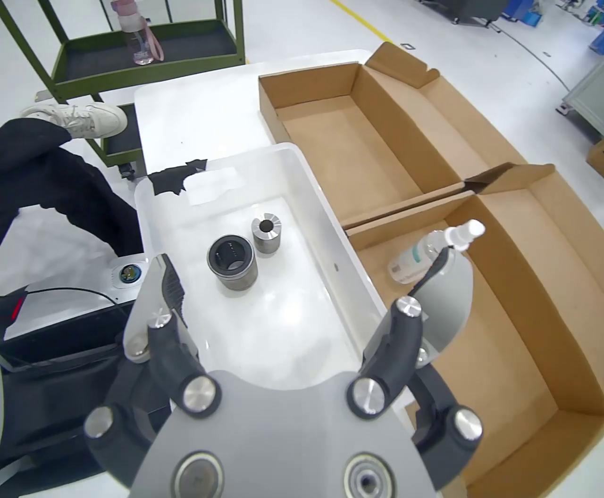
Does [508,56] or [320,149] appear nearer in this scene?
[320,149]

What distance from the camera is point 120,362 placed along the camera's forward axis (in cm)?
52.2

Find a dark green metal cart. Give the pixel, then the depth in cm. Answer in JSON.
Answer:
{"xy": [198, 42], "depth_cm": 87.2}

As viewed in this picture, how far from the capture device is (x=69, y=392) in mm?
447

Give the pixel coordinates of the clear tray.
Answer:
(325, 211)

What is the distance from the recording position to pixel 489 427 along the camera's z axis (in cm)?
24.4

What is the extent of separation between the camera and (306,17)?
191.6cm

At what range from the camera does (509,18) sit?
2.684 metres

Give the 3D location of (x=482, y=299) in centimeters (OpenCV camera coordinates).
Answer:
(26.9, 8.8, 31.1)

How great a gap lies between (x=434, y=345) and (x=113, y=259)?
67.8cm

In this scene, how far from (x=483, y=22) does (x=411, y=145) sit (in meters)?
3.950

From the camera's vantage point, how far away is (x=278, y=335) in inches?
11.03

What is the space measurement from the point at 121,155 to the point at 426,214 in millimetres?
1185

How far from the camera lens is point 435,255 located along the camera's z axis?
9.06 inches

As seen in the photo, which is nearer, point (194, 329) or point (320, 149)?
point (194, 329)

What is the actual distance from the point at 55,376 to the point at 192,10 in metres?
1.920

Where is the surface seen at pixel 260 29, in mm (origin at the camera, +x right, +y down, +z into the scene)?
(-289, -1697, 1742)

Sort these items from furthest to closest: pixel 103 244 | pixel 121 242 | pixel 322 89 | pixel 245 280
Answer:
pixel 103 244, pixel 121 242, pixel 322 89, pixel 245 280

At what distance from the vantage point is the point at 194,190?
0.930 feet

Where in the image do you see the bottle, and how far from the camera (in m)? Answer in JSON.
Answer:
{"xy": [413, 257], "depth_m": 0.259}
